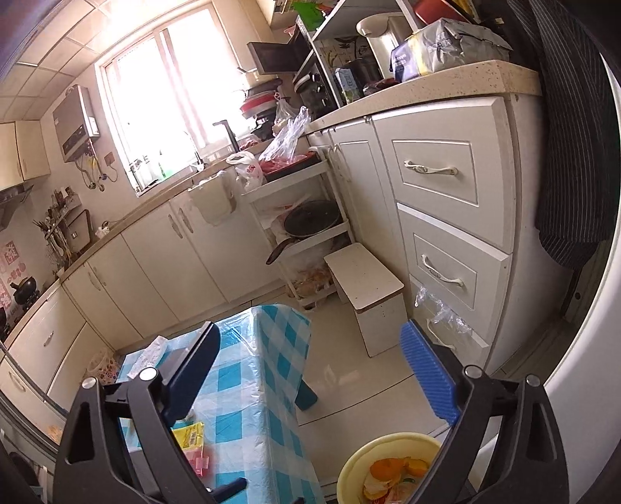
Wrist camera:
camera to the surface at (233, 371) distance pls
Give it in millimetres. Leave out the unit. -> 407
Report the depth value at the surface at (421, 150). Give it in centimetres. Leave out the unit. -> 35.5
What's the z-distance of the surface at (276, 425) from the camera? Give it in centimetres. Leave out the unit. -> 32.8
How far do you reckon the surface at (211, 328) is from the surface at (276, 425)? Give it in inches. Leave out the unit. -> 13.2
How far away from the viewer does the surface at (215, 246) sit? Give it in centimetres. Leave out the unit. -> 115.6
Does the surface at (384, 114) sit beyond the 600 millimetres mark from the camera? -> No
